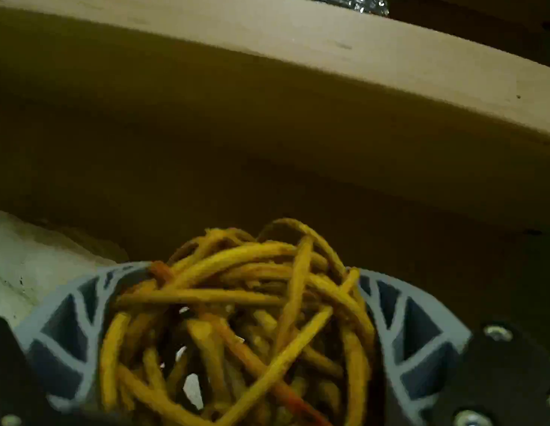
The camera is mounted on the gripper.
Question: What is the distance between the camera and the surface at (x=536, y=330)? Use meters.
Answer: Roughly 0.358 meters from the viewpoint.

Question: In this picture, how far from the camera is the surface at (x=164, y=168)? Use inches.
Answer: About 15.9 inches from the camera.

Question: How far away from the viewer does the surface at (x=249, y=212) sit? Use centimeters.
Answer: The surface at (x=249, y=212) sits about 40.3 centimeters away.

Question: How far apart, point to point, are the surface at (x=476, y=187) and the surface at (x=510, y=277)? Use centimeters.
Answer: It's about 21.1 centimeters.

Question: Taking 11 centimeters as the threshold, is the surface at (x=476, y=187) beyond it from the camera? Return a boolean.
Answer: True

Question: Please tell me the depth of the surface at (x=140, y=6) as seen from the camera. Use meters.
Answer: 0.133 meters from the camera.

